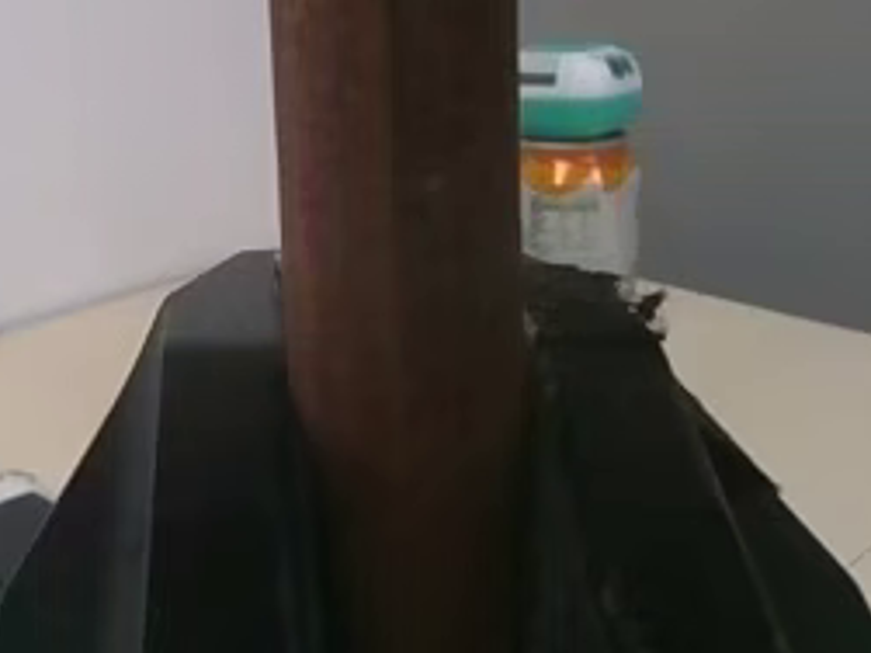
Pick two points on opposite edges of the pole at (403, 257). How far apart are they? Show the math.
Actual size ≈ 1.2 cm
Opposite edges: (282, 260), (518, 255)
Apparent size = √((518 - 282)² + (260 - 255)²) = 236 px
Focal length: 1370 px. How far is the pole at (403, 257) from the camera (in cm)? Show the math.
Distance = focal length × actual size / apparent size = 1370 × 1.2 / 236 = 7.0 cm
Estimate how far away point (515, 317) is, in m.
0.07
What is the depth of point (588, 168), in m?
0.57
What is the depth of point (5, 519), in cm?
46.0
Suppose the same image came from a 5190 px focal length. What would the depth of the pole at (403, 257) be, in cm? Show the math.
Distance = focal length × actual size / apparent size = 5190 × 1.2 / 236 = 26.4 cm
